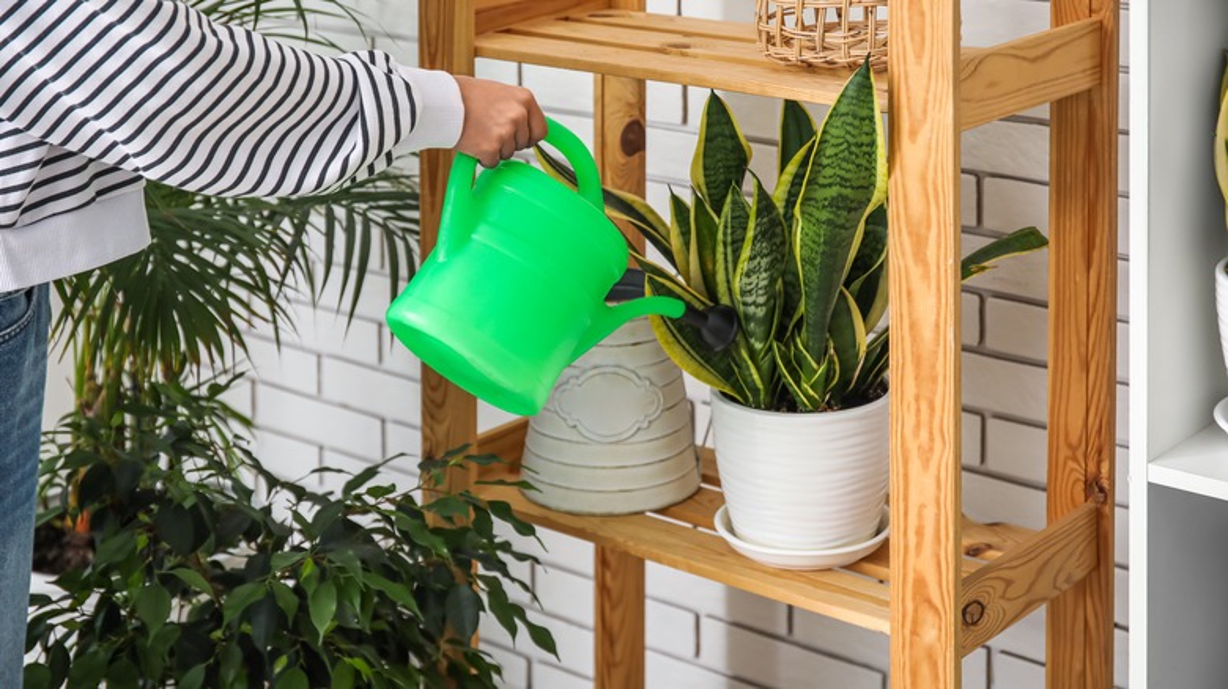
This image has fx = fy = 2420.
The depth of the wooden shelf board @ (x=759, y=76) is 2.2m.
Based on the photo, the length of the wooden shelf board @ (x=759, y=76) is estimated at 0.6m.
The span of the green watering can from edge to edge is 0.2m.
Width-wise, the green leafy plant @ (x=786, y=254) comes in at 0.3m.
